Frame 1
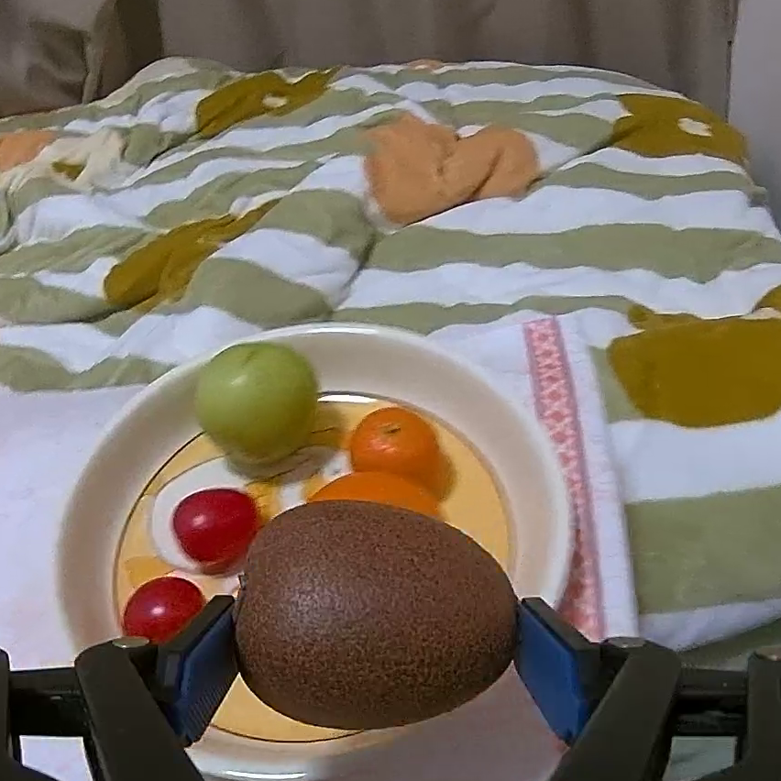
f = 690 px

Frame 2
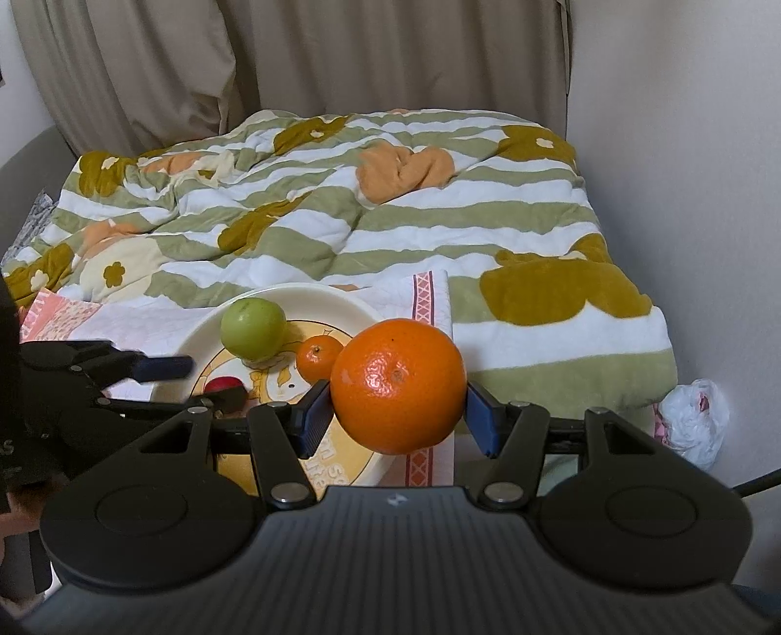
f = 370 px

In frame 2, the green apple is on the left.
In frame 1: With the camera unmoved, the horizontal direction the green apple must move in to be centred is right.
